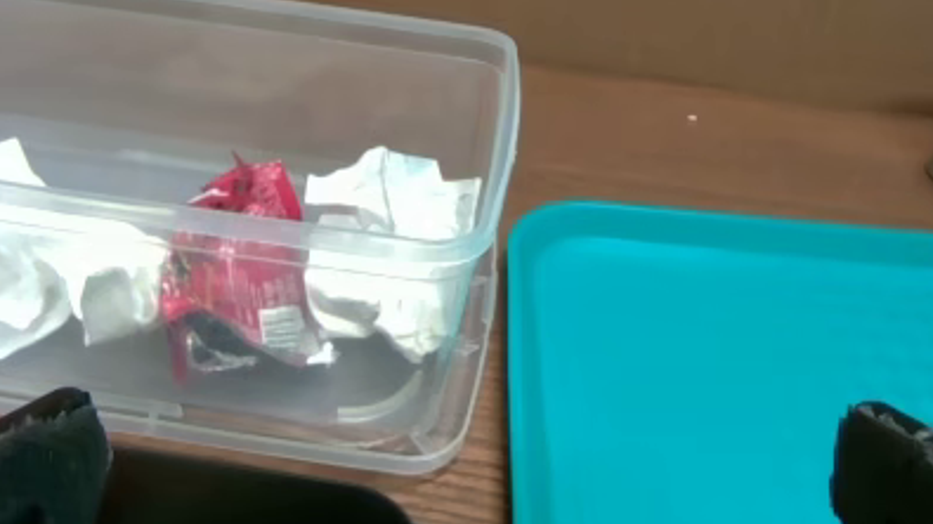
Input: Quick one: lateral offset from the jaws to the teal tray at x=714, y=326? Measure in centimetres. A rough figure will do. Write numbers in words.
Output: right twelve centimetres
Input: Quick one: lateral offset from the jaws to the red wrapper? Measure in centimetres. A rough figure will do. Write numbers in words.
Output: left eight centimetres
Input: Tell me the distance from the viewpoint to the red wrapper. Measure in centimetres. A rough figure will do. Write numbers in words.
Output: twenty-six centimetres
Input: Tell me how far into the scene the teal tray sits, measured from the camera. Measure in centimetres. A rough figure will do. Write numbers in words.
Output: thirty-seven centimetres
